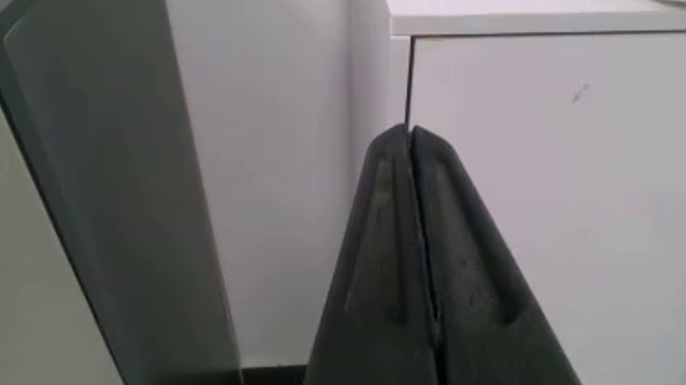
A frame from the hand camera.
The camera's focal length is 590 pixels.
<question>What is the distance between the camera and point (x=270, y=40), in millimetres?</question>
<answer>590</answer>
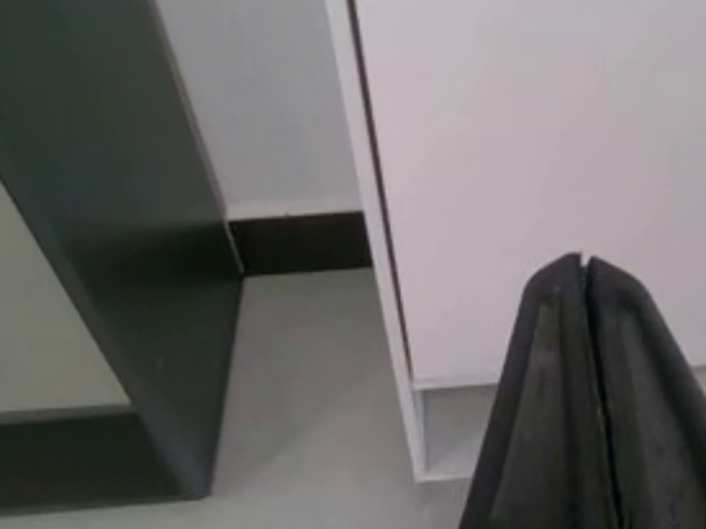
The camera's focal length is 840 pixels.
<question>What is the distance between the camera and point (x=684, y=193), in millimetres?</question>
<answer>473</answer>
